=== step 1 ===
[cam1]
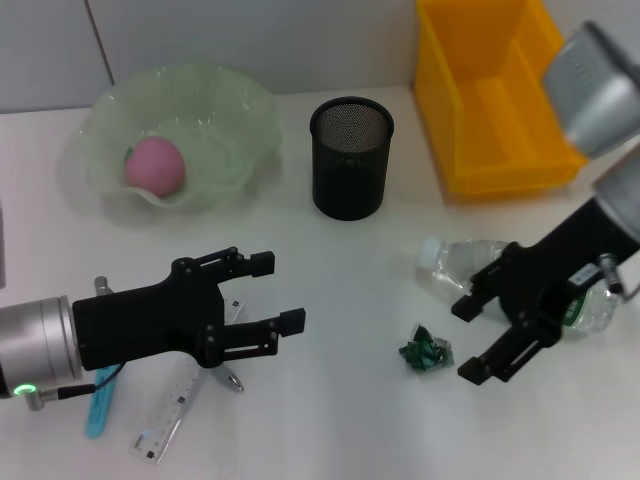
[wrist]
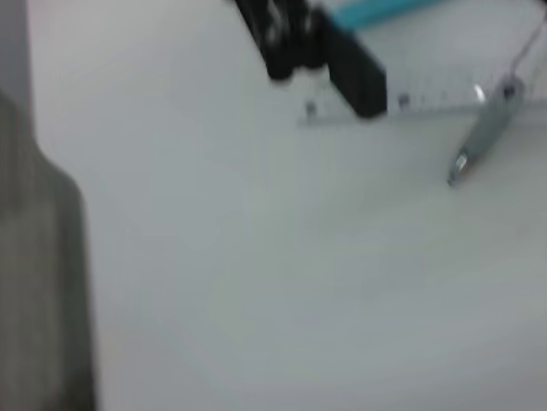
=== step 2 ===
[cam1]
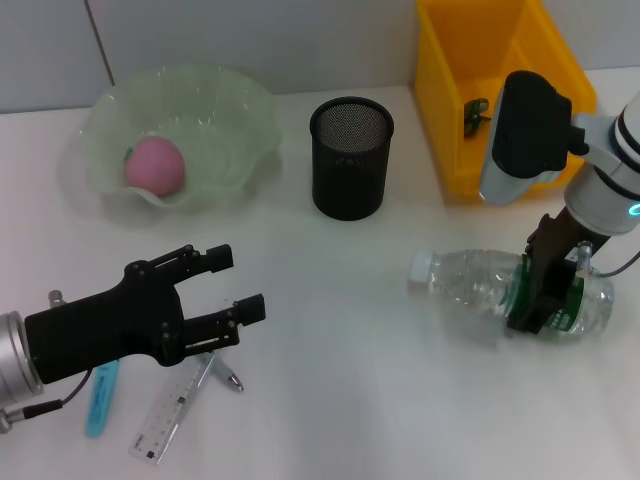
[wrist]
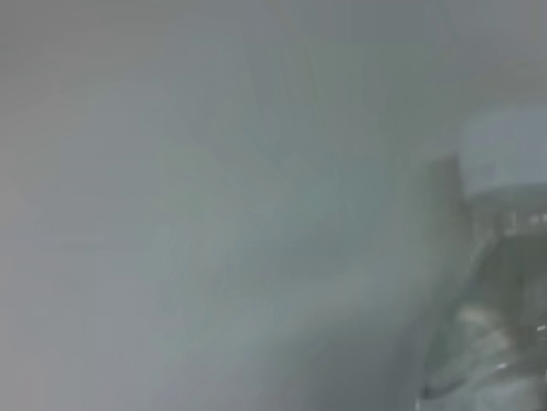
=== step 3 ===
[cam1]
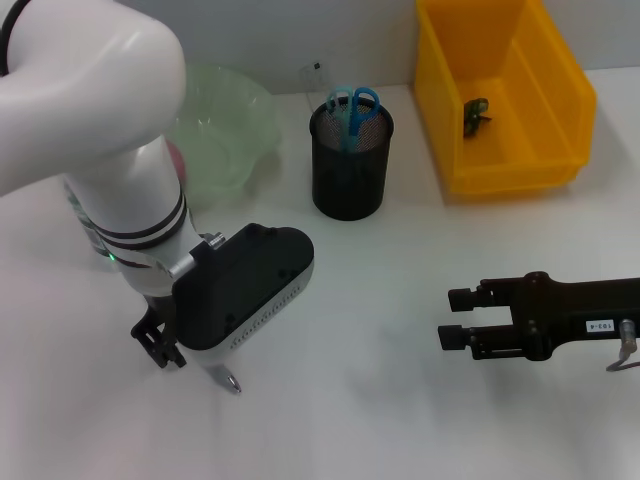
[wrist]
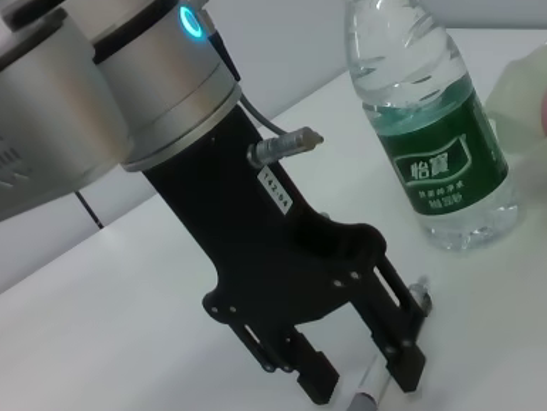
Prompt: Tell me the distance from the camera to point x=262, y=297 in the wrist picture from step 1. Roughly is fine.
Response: 37 cm

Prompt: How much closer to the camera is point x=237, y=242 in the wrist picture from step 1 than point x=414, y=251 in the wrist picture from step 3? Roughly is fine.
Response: 13 cm

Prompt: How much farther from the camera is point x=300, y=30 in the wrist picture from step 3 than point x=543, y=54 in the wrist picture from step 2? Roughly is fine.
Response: 69 cm

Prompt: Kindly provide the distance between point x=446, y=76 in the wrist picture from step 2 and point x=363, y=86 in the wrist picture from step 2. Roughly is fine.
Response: 2 cm

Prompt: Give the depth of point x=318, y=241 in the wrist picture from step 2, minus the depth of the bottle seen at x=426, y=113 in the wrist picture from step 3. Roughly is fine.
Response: -24 cm

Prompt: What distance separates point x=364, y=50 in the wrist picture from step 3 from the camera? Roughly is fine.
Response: 45 cm

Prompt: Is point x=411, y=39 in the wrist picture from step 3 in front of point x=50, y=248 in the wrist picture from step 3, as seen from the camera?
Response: yes

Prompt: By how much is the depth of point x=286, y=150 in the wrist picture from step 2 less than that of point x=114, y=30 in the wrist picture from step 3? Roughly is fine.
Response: 10 cm

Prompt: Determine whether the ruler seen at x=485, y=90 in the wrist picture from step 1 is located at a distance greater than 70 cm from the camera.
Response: no

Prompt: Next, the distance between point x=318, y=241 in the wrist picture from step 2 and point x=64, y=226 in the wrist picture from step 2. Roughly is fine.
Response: 6 cm

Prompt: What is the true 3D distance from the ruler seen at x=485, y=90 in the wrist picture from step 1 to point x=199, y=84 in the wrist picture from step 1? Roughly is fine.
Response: 16 cm

